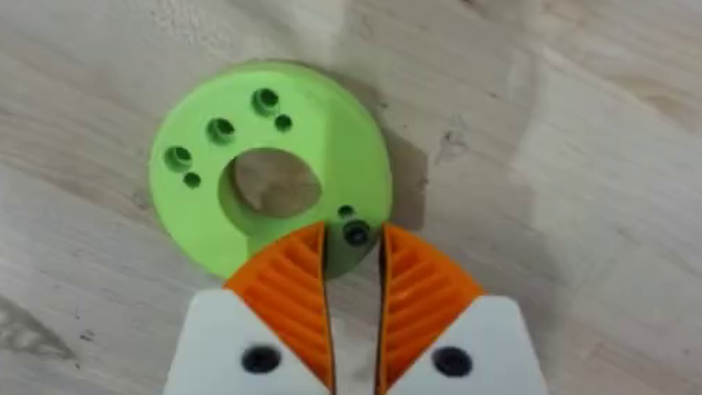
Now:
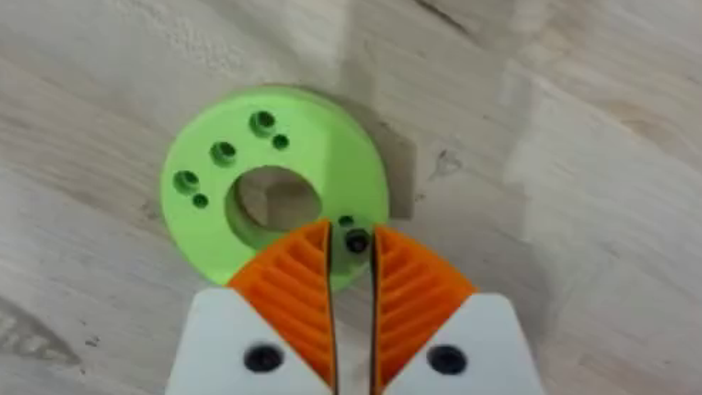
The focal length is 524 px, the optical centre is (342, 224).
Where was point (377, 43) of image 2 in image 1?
[376, 17]
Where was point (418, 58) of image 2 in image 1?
[421, 33]
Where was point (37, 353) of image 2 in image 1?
[30, 347]
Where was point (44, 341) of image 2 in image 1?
[37, 336]
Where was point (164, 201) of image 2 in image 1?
[152, 189]
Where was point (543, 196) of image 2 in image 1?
[555, 179]
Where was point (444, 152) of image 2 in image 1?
[449, 134]
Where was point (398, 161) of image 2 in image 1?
[401, 144]
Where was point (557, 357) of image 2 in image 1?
[569, 347]
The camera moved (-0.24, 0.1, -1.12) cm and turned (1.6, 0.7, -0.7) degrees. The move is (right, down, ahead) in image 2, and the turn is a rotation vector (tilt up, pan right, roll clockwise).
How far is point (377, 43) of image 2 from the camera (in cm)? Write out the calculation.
Same point in image 1: (376, 17)
Lens distortion: small
Without the rotation = (376, 17) rotated by (-1.6, -0.7, 0.7) degrees = (372, 34)
Parallax in y = 34 - 43 = -9 px, too small to triangulate
Estimated depth ≈ 19.1 cm
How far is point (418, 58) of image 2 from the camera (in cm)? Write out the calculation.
Same point in image 1: (421, 33)
Lens distortion: small
Without the rotation = (421, 33) rotated by (-1.6, -0.7, 0.7) degrees = (416, 51)
Parallax in y = 51 - 58 = -7 px, too small to triangulate
Estimated depth ≈ 19.3 cm
